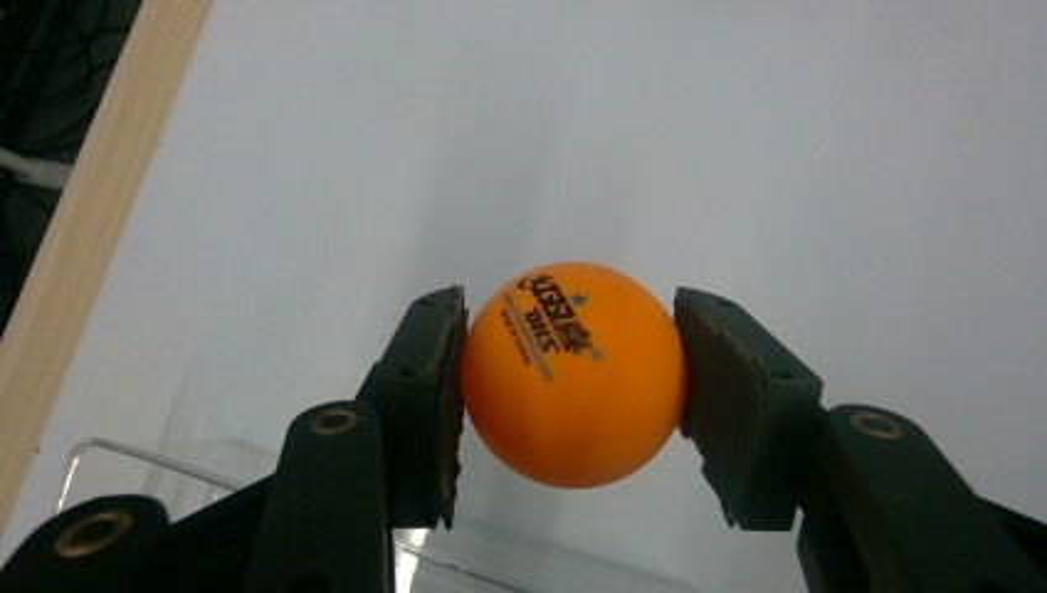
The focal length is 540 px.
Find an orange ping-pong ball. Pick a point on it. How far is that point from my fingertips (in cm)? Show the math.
Where the fingertips would meet: at (569, 332), depth ≈ 11.4 cm
Orange ping-pong ball: at (574, 374), depth ≈ 7.4 cm
Forward = object depth - fingertip depth = 7.4 - 11.4 = -4.0 cm
Right of the fingertips ≈ -0.3 cm
Down from the fingertips ≈ 0.3 cm
Distance = √(forward² + right² + down²) = √((-4.0)² + (-0.3)² + 0.3²) = 4.0 cm
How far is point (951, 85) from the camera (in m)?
0.241
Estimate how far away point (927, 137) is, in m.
0.239
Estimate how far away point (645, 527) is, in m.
0.233
